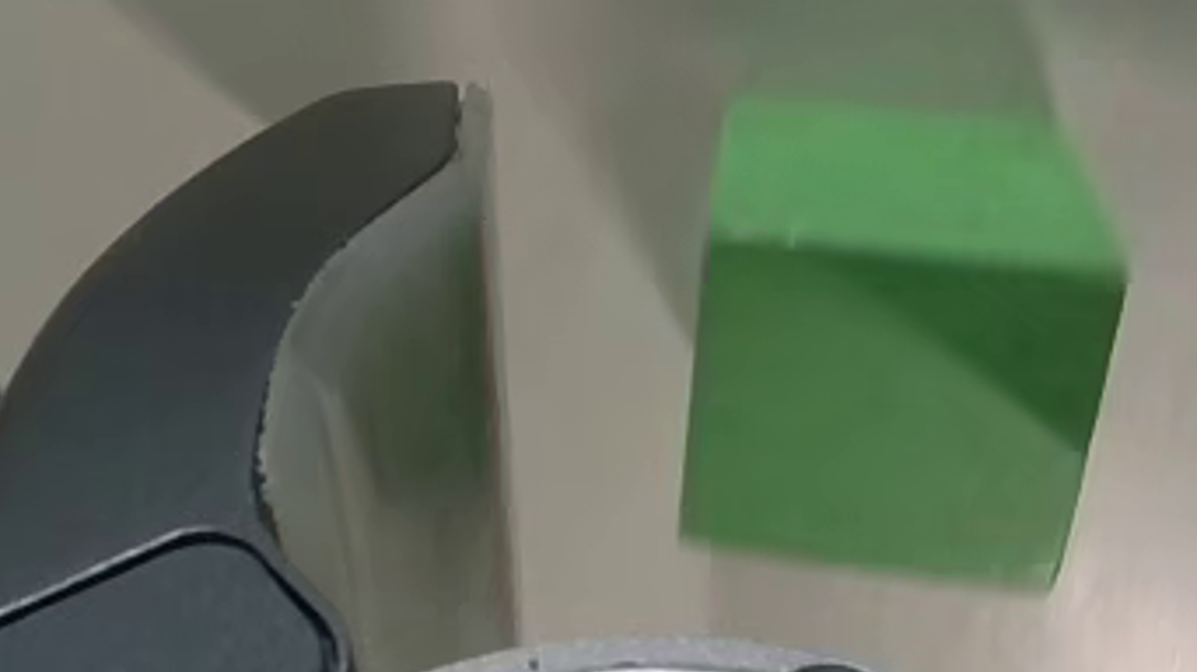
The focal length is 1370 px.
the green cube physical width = 4.0 cm
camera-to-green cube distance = 13.7 cm
